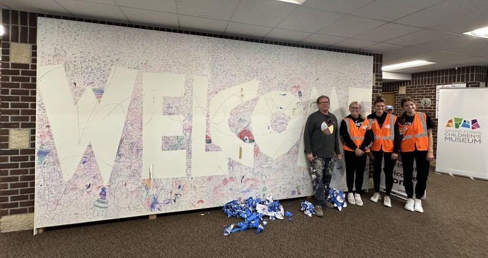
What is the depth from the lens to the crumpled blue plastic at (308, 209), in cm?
301.2
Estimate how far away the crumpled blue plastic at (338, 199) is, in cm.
323.0
